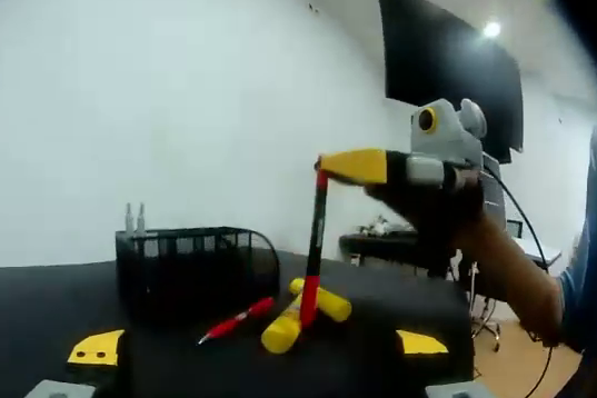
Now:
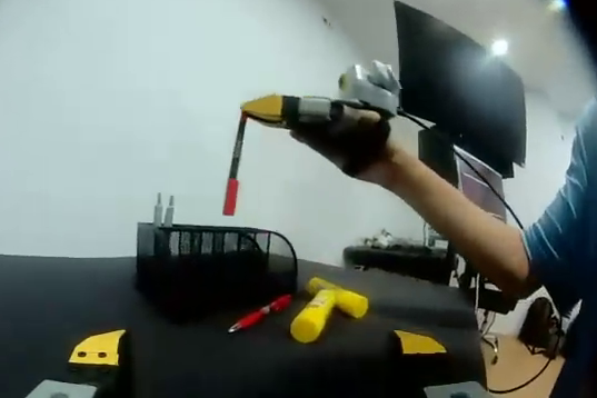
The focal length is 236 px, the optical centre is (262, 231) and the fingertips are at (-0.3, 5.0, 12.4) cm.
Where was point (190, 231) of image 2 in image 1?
[164, 238]
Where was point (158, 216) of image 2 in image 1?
[129, 225]
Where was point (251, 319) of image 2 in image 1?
[224, 328]
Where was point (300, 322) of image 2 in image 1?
[272, 333]
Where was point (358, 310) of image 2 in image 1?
[340, 315]
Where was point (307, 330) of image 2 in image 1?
[279, 341]
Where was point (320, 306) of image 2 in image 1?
[296, 313]
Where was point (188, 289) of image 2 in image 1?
[167, 295]
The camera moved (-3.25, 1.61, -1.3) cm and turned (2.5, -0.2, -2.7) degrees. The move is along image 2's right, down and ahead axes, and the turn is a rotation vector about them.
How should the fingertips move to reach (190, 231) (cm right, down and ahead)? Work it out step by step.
In image 1: (164, 238)
Lens distortion: too large to triangulate
Depth ~ 31.0 cm
Right of the camera ~ -9.8 cm
Down from the camera ~ 0.0 cm
Offset = (right, down, depth) - fingertips = (-9.8, 0.0, 31.0) - (-0.3, 5.0, 12.4) = (-9.5, -5.0, 18.6) cm
Between the fingers? no
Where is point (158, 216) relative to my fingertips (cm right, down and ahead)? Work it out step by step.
In image 1: (129, 225)
Lens distortion: too large to triangulate
Depth ~ 27.1 cm
Right of the camera ~ -12.9 cm
Down from the camera ~ -1.9 cm
Offset = (right, down, depth) - fingertips = (-12.9, -1.9, 27.1) - (-0.3, 5.0, 12.4) = (-12.6, -6.9, 14.7) cm
Between the fingers? no
